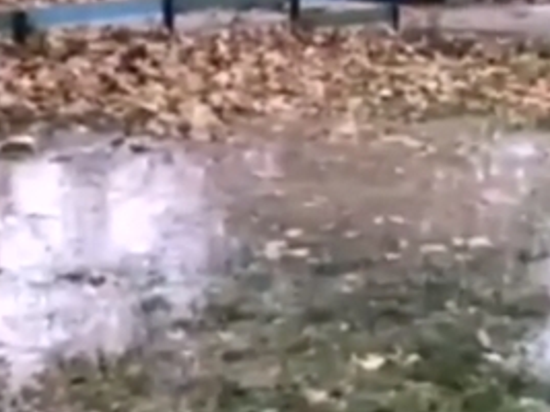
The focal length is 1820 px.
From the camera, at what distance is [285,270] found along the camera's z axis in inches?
270

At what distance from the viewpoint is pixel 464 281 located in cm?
667

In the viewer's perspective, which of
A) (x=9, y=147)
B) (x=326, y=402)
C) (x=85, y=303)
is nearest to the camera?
(x=326, y=402)

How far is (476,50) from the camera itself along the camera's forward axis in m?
13.8

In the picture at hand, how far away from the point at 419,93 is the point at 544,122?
4.06 ft

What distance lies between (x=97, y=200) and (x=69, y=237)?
2.55 ft

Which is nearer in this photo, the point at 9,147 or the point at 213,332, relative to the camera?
the point at 213,332

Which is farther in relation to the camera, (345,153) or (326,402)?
(345,153)

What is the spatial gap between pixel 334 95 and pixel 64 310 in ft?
17.5

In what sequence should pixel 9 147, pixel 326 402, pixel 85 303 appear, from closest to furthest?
pixel 326 402, pixel 85 303, pixel 9 147

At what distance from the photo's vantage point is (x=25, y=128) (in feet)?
32.6

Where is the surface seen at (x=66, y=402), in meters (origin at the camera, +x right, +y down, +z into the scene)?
(-0.59, 0.56, 5.23)

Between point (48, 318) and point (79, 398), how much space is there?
34.9 inches

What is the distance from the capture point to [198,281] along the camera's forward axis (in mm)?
6684

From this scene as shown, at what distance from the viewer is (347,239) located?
7.41 m

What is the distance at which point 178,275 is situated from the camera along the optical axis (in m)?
6.76

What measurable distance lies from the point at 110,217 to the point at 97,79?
3928mm

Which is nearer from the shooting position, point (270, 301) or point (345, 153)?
point (270, 301)

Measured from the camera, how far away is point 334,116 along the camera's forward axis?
10.6 meters

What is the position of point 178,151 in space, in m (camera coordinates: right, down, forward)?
(-0.49, -0.28, 9.40)

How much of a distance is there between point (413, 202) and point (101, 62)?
460 centimetres

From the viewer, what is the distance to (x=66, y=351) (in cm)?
573

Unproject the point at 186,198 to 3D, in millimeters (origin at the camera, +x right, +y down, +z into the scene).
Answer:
(-395, -31, 8202)
